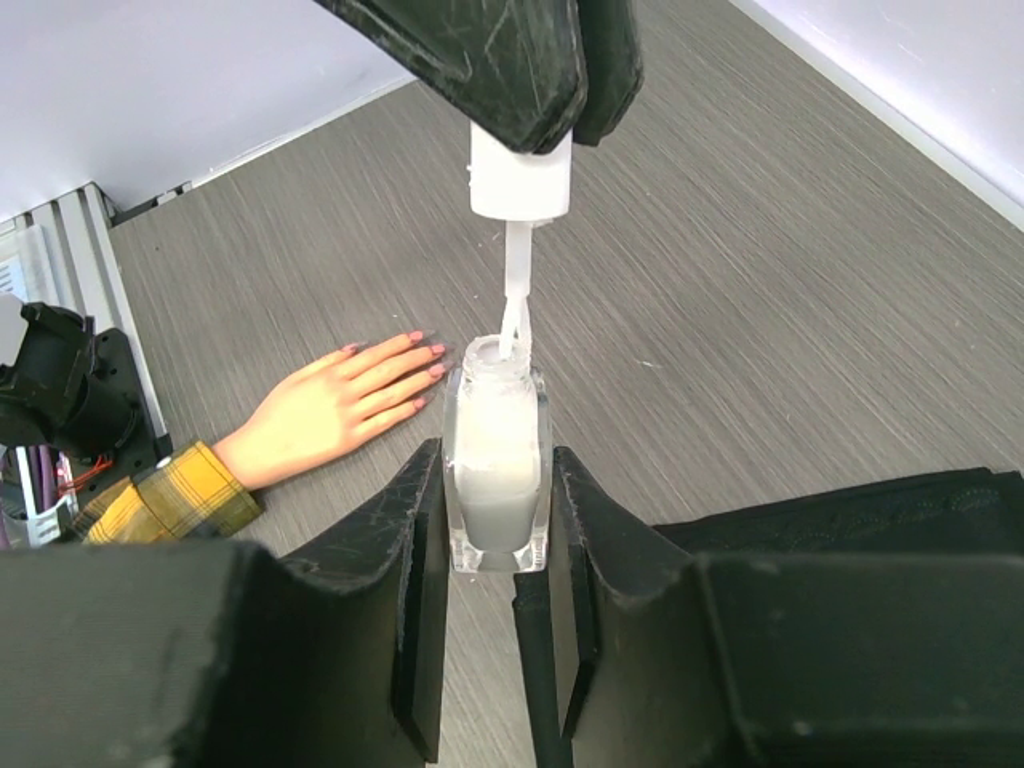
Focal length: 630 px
Operator: How wide is the little white bottle where the fingers would close on it?
Robot: About 2.0 centimetres
Operator: Give the 3D distance separating the little white bottle at pixel (496, 439) and the white cap at pixel (514, 188).
Robot: About 4.4 centimetres
